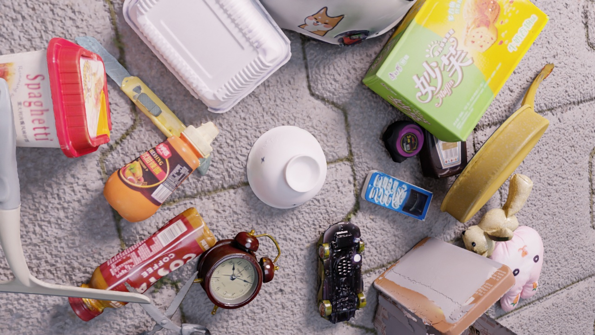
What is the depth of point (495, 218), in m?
0.67
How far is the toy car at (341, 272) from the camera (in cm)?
63.3
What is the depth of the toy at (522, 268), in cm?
76.7
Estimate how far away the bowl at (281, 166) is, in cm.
57.5
